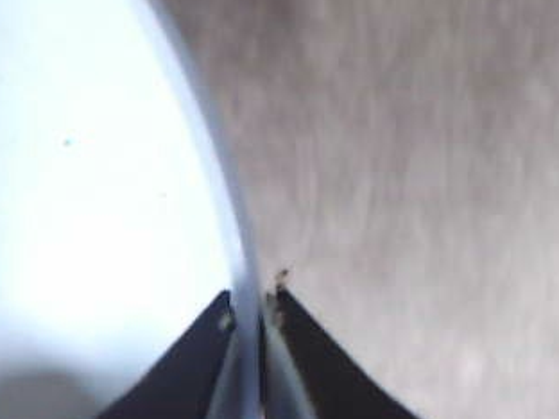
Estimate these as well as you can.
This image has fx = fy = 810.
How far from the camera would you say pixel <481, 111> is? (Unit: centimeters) Estimated at 22.6cm.
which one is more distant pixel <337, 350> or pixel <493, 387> Pixel <493, 387> is deeper.
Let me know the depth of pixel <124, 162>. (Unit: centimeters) Roughly 15.3cm from the viewpoint.
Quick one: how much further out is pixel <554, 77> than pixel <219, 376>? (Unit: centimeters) 11.6cm more distance.
